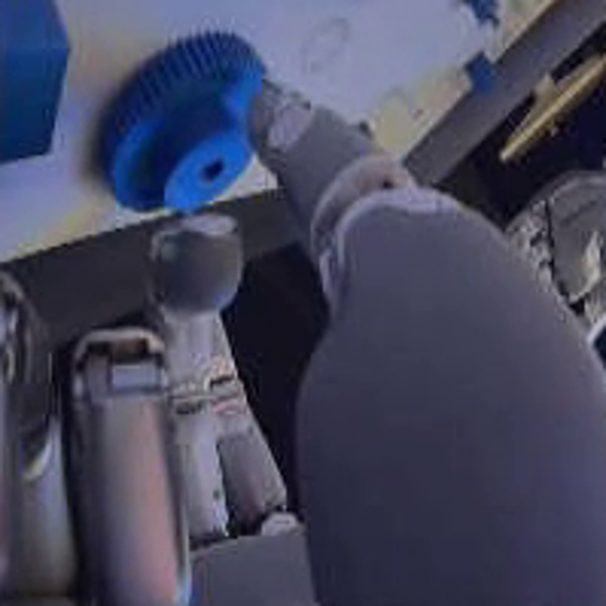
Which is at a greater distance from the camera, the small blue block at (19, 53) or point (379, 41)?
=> Point (379, 41), it's more distant.
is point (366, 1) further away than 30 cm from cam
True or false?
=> False.
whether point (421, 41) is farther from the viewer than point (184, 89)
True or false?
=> True.
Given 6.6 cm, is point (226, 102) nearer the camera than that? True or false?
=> False.
